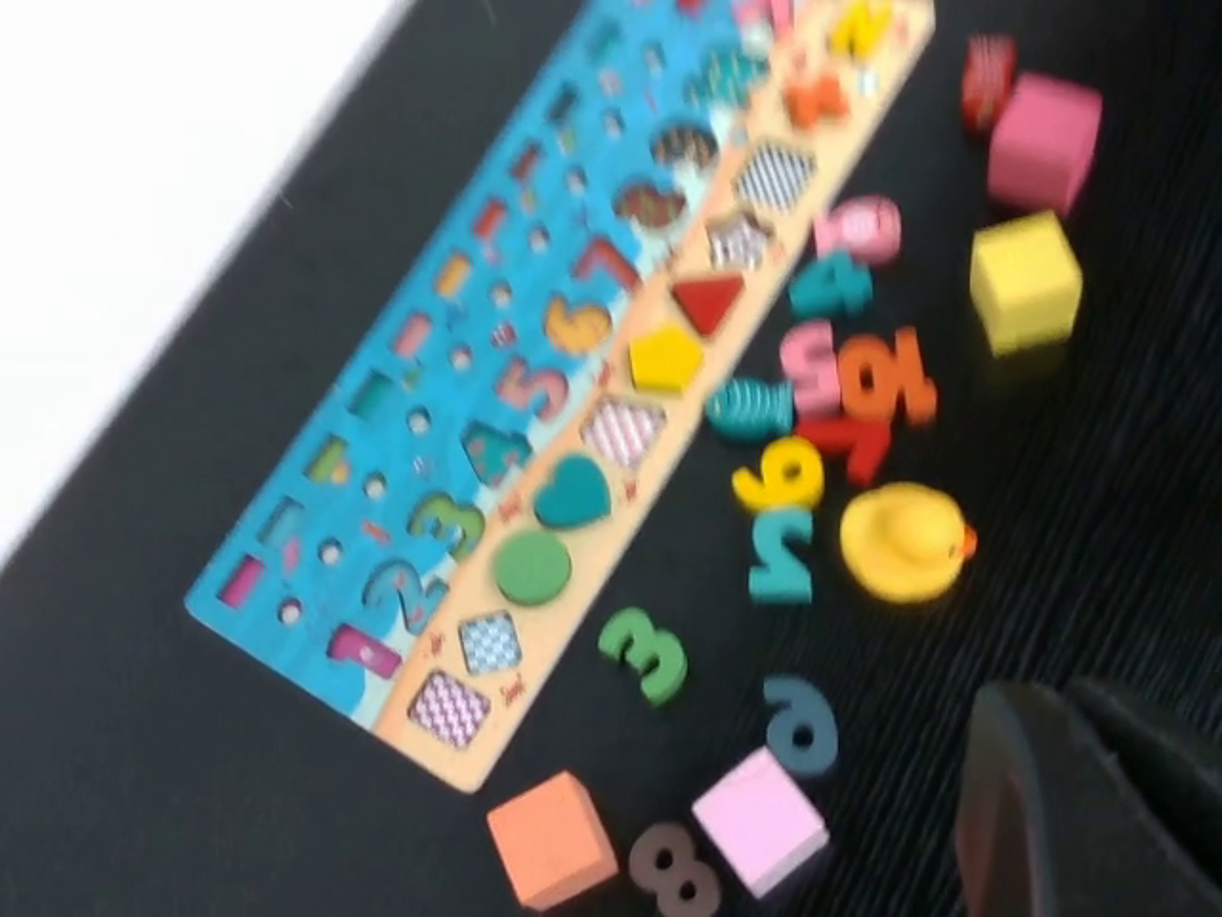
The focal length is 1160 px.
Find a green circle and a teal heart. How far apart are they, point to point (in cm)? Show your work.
Green circle: at (531, 568), depth ≈ 52.7 cm
Teal heart: at (575, 501), depth ≈ 53.7 cm
Gap across the image ≈ 3.6 cm
Depth gap = 53.7 - 52.7 = 1.0 cm
Total distance = √(gap across the image² + depth gap²) = √(3.6² + 1.0²) = 3.7 cm
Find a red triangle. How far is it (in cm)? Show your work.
Location: (707, 297)
Opposite edges: (687, 315), (728, 275)
Apparent size = √((728 - 687)² + (315 - 275)²) = 57 px
True size ≈ 2.9 cm
Depth = focal length × true size / apparent size = 1160 × 2.9 / 57 = 59.0 cm
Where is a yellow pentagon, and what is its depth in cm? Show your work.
Location: (663, 358)
Opposite edges: (629, 358), (701, 358)
Apparent size = 701 - 629 = 72 px
True size ≈ 3.5 cm
Depth = focal length × true size / apparent size = 1160 × 3.5 / 72 = 56.4 cm
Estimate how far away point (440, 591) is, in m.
0.536
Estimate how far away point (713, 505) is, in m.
0.523
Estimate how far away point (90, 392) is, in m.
0.625
